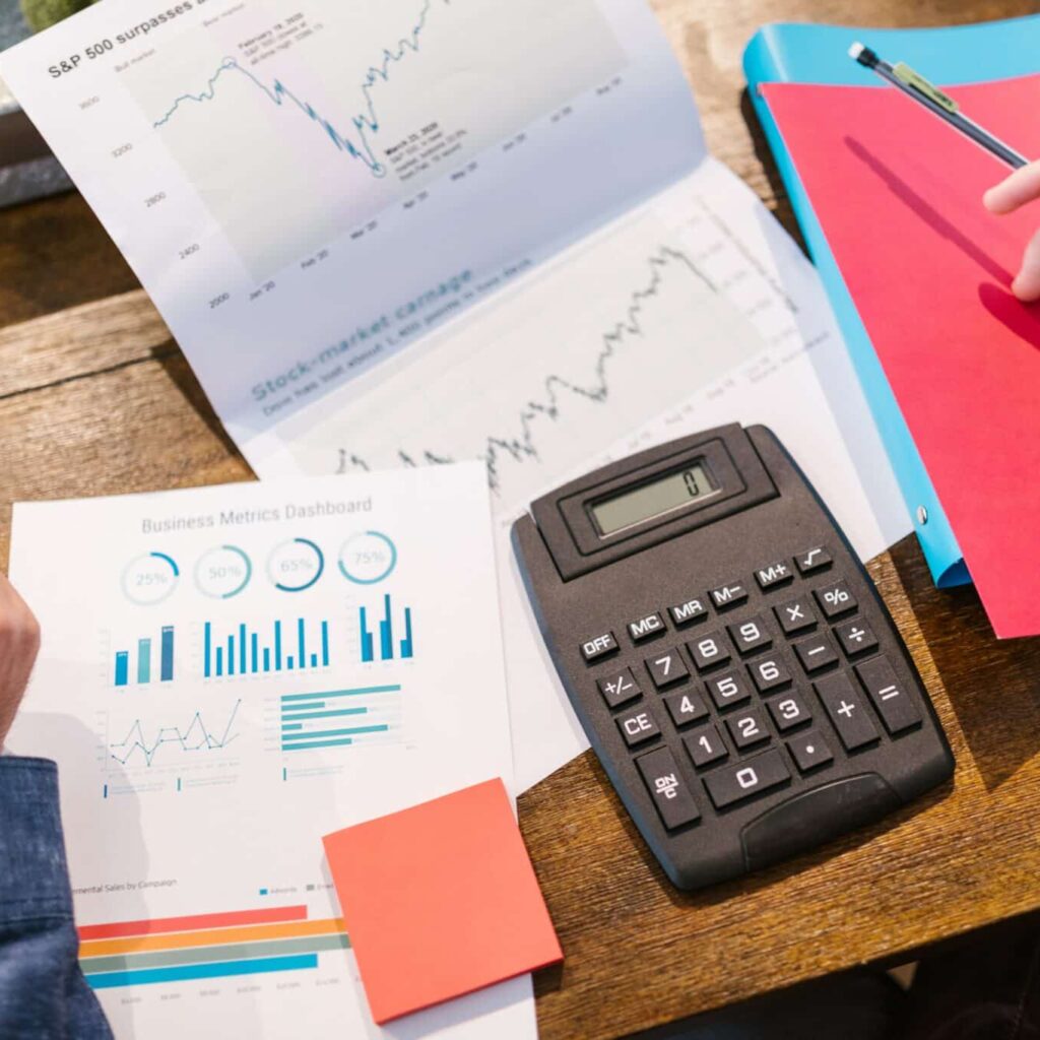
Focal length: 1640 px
The breadth of the calculator keypad is about 4.3 inches.
The true width of the calculator at (728,652) is 5.1 inches.
A grasp on the pen requires a jaw opening of about 0.4 inches.
